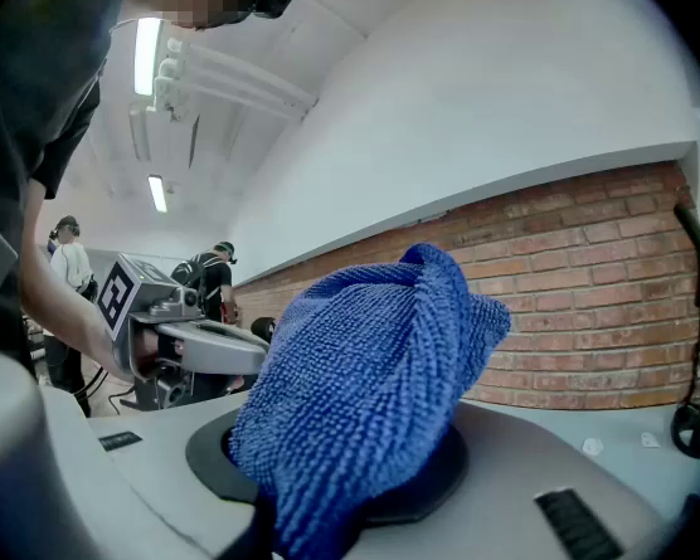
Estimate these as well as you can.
Next: depth of the spot at pixel [220, 237] minus depth of the spot at pixel [331, 189]. (in inches)
=> 99.2 in
Is it the spot at pixel [424, 188] or the spot at pixel [190, 173] that's closer to the camera?
=> the spot at pixel [424, 188]
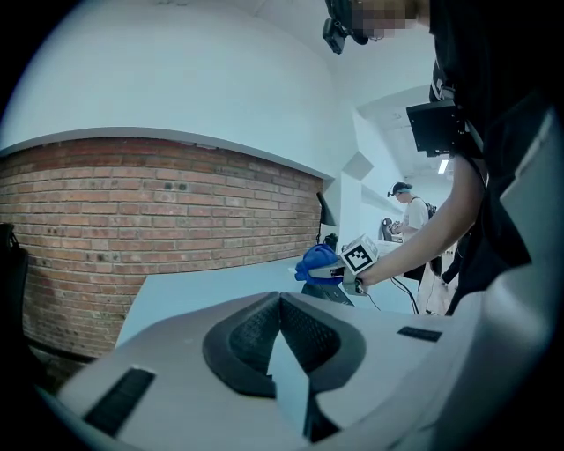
Next: depth of the spot at pixel [276, 105] minus depth of the spot at pixel [183, 163]. (in inches)
=> 4.3 in
Is it the cloth at [316, 263] or the spot at pixel [215, 237] that's closer to the camera?
=> the cloth at [316, 263]
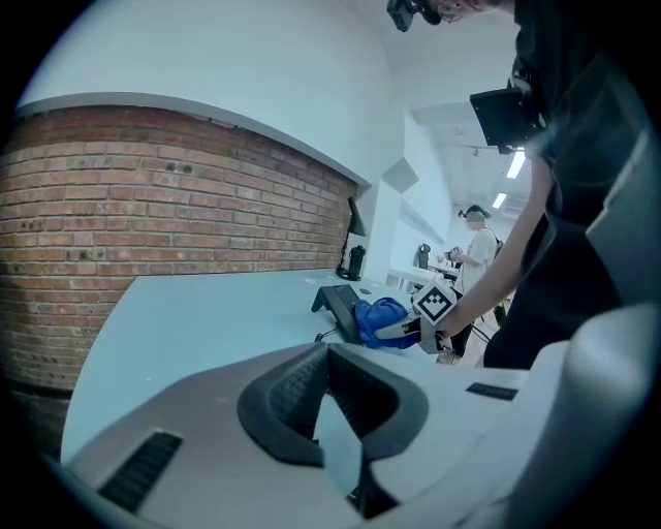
Is it the spot at pixel [449, 210] or the spot at pixel [459, 156] that's closer to the camera?
=> the spot at pixel [459, 156]
